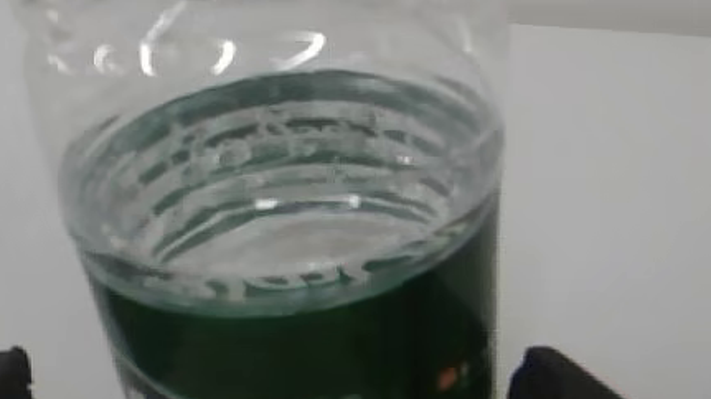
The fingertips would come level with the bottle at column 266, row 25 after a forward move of 27.0 centimeters.
